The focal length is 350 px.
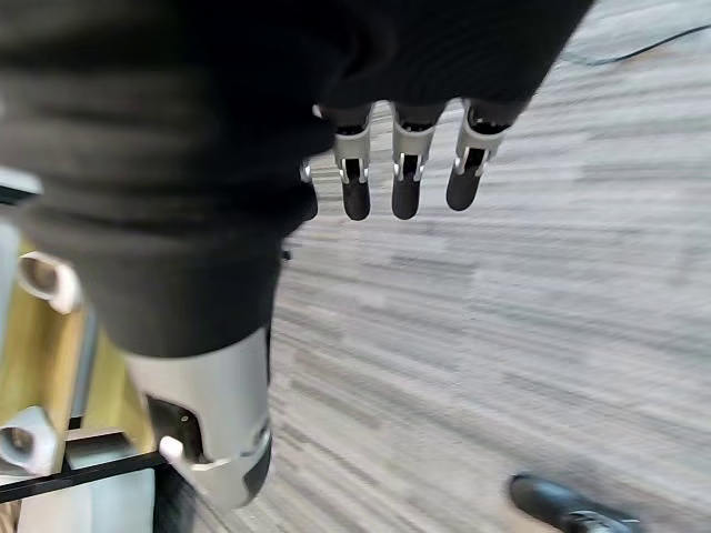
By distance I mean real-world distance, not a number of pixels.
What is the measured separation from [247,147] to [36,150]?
2.8 cm

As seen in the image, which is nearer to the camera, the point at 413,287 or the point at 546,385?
the point at 546,385

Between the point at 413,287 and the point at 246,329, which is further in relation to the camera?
the point at 413,287

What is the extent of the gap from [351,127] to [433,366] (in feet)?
1.959

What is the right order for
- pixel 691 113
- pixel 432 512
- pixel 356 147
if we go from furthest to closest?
pixel 432 512
pixel 691 113
pixel 356 147

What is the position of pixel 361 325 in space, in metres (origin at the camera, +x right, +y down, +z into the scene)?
(0.051, 0.098, 0.782)

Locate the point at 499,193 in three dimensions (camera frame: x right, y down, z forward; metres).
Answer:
(0.285, -0.158, 0.624)

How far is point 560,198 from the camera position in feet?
1.854

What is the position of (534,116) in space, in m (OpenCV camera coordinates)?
(0.334, -0.284, 0.599)

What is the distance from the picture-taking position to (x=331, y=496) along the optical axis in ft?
2.589

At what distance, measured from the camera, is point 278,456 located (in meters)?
0.916

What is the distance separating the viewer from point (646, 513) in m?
0.458

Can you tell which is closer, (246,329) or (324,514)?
(246,329)

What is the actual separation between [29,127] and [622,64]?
2.439 feet

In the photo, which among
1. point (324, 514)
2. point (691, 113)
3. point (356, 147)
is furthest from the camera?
point (324, 514)

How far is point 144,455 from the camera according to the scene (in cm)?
79.1

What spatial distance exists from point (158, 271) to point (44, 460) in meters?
0.938

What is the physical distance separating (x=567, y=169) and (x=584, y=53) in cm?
18.8

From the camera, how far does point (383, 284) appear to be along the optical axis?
2.484 feet

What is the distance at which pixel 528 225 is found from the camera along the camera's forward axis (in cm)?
59.0

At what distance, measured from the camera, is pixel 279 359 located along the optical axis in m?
0.950

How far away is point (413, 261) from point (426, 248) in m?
0.036

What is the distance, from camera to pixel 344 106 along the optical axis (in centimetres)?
7.0
